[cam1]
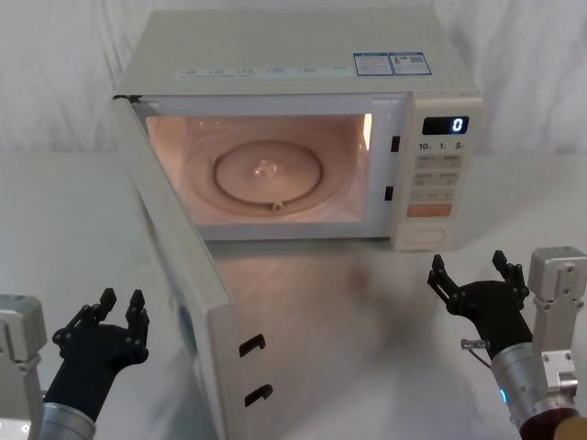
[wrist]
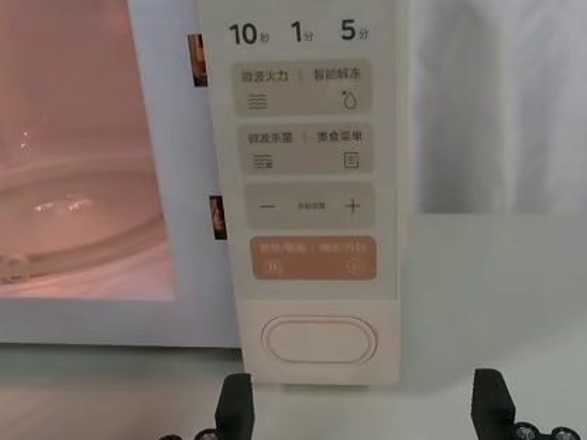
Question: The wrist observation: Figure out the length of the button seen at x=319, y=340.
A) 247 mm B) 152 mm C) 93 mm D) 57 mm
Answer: D

